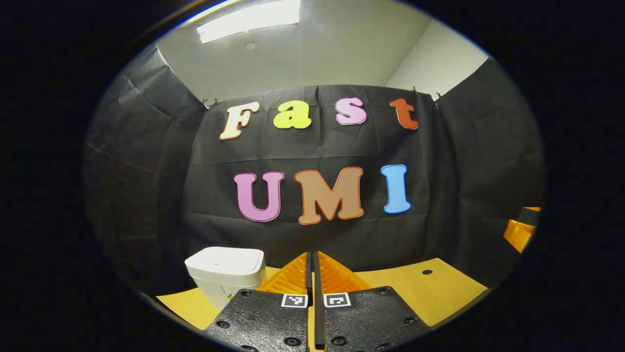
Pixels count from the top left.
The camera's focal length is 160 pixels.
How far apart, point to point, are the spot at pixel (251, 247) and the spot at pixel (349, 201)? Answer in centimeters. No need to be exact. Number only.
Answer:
63
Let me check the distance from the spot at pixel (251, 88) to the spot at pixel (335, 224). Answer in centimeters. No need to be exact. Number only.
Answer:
240
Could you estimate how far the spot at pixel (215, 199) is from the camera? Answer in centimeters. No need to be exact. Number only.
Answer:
79
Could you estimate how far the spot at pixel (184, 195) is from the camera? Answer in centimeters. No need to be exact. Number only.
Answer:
74
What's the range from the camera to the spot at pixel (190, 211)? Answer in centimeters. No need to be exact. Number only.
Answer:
74
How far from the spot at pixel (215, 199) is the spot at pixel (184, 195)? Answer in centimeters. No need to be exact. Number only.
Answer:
25
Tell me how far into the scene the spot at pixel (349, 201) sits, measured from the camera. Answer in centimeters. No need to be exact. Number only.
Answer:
75
